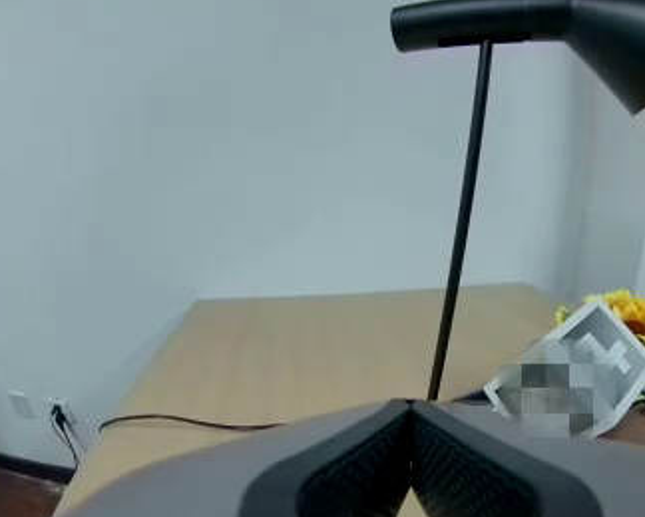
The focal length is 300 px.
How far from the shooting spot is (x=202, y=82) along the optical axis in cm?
65.0

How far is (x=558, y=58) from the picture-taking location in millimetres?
674

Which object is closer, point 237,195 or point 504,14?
point 504,14

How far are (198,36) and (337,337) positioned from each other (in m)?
0.75

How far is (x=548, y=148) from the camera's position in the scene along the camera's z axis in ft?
2.44

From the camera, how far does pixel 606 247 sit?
72.9cm

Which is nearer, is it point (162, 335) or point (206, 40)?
point (206, 40)

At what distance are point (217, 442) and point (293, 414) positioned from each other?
0.10 meters

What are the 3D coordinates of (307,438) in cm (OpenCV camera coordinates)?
(-0.6, 5.2, 8.2)

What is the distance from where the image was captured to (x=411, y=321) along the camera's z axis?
619 mm

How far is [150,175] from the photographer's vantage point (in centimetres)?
69.0

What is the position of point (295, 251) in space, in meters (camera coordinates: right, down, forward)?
(-0.067, -0.017, 0.760)

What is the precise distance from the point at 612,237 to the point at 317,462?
116.0 centimetres

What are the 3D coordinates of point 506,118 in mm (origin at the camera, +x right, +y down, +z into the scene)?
(521, -423, 716)

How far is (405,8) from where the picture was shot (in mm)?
202

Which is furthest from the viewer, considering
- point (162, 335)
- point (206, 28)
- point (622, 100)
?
point (162, 335)

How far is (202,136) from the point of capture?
0.68 metres

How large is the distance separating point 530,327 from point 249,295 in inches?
26.43

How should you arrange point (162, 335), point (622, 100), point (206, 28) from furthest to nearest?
point (162, 335) > point (206, 28) > point (622, 100)

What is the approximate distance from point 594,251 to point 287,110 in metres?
1.09

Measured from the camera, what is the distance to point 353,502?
72 millimetres

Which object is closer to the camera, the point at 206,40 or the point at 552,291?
the point at 206,40

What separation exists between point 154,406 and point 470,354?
0.49m
